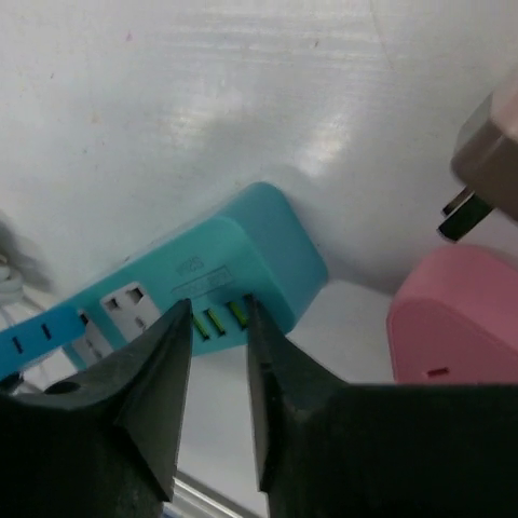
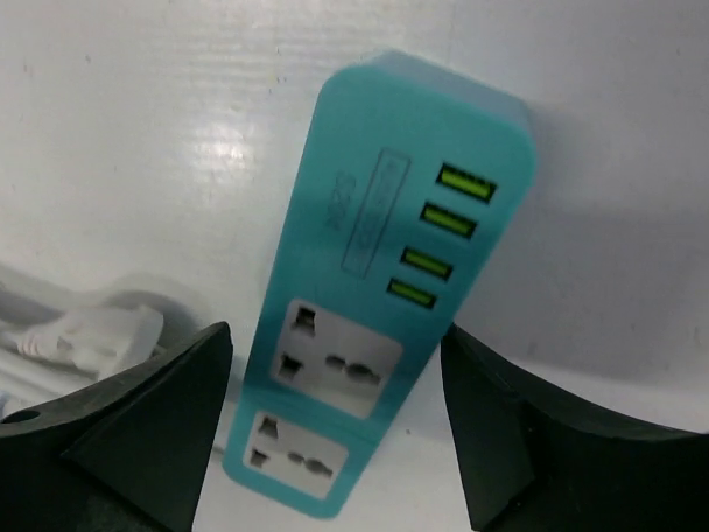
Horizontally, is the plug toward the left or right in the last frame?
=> left
